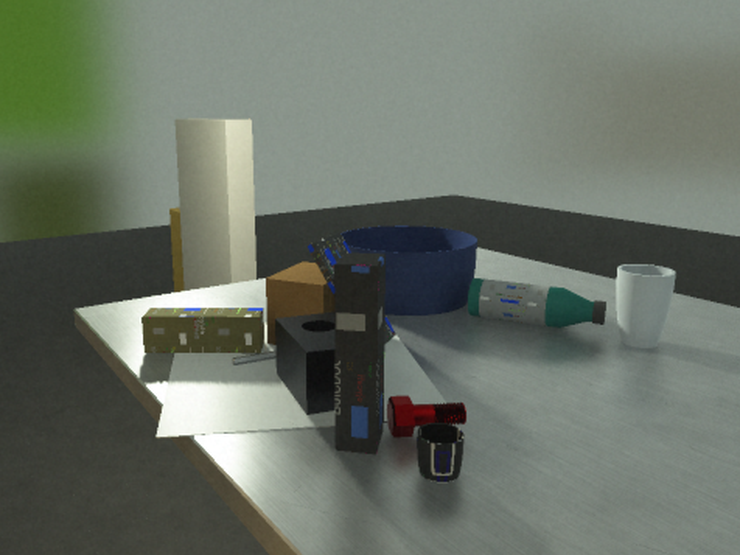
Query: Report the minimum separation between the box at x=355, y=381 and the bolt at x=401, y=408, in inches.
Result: About 0.2 in
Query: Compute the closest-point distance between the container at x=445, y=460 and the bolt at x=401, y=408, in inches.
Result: About 1.3 in
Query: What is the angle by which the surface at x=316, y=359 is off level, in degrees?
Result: About 89 degrees
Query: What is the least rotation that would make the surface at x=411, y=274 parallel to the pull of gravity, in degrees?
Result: About 2 degrees
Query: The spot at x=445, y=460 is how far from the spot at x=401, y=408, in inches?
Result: About 3.1 in
